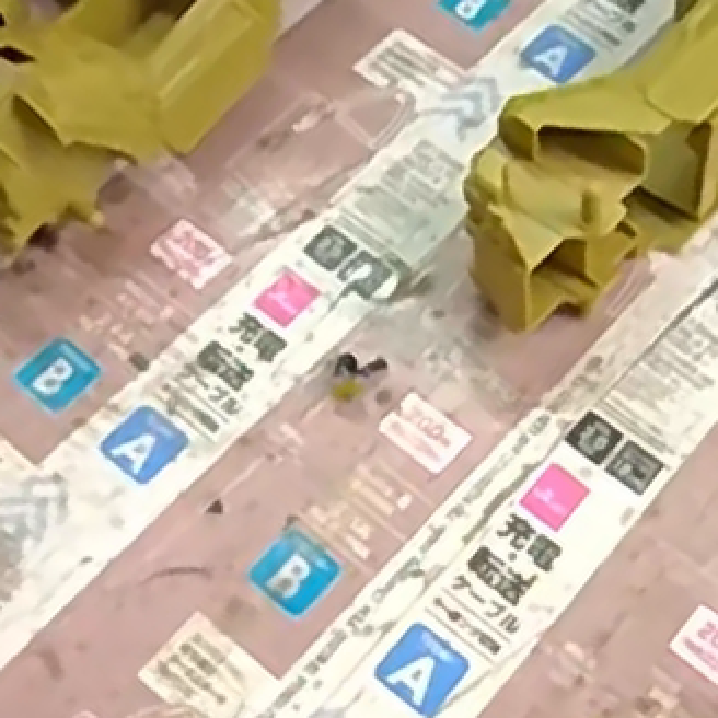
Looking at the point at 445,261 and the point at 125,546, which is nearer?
the point at 125,546

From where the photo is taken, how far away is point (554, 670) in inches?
13.85

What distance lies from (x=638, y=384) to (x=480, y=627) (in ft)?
0.29

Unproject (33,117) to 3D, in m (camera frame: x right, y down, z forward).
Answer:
(-0.090, -0.067, 0.387)

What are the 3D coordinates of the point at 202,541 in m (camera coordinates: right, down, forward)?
(-0.044, 0.051, 0.373)

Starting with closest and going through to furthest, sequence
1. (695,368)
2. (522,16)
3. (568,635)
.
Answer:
1. (568,635)
2. (695,368)
3. (522,16)

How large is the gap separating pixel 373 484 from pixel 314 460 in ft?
0.06

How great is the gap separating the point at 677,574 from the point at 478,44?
0.20 meters

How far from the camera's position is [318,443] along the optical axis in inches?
15.16

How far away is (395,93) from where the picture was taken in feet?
1.48

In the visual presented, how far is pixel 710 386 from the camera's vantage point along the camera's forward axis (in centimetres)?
39.1

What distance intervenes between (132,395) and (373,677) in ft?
0.37

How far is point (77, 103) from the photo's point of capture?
39.2cm

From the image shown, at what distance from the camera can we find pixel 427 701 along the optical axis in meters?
0.35

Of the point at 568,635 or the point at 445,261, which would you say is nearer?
the point at 568,635

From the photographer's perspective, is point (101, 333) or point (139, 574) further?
point (101, 333)

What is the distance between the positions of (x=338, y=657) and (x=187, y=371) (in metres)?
0.10

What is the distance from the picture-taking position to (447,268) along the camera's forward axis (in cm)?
41.4

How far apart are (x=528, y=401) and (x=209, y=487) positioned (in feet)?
0.31

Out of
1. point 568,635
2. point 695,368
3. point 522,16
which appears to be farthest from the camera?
point 522,16

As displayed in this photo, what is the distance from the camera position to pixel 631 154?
367mm

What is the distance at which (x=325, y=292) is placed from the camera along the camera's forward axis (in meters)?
0.41

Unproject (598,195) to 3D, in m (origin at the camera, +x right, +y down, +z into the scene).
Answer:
(0.064, -0.043, 0.358)
